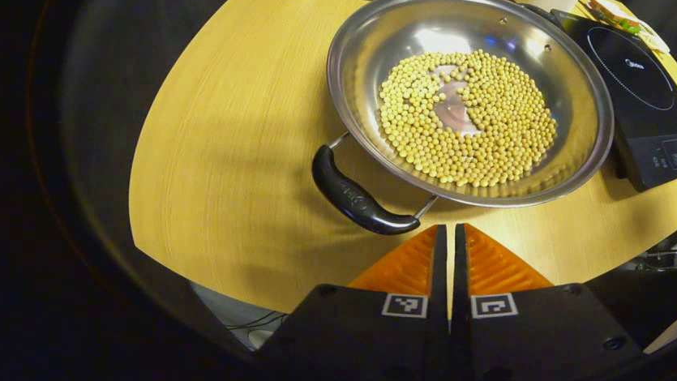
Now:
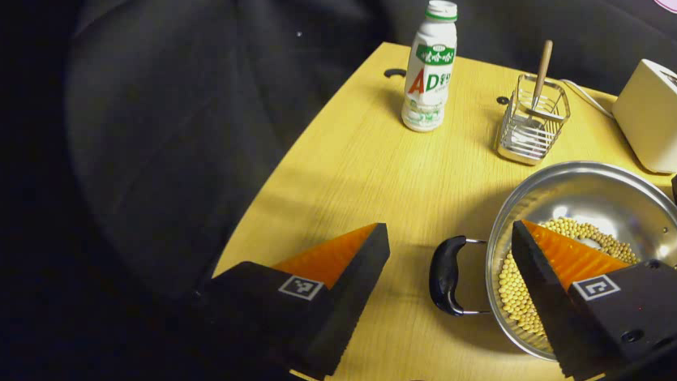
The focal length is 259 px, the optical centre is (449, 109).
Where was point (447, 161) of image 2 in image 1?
[314, 8]
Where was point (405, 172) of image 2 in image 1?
[280, 18]
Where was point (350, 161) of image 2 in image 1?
[243, 22]
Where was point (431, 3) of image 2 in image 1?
out of view
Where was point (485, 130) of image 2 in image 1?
out of view
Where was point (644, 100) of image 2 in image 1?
out of view
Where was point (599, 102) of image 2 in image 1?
out of view
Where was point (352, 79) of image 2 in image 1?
out of view
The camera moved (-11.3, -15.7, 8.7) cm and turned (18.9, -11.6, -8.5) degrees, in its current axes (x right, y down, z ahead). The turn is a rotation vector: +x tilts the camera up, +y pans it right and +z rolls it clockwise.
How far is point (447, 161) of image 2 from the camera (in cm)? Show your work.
Match in image 1: (314, 8)
Lens distortion: too large to triangulate
Depth by eye ~ 33.2 cm
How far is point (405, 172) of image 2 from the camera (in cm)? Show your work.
Match in image 1: (280, 18)
Lens distortion: too large to triangulate
Depth by eye ~ 30.3 cm
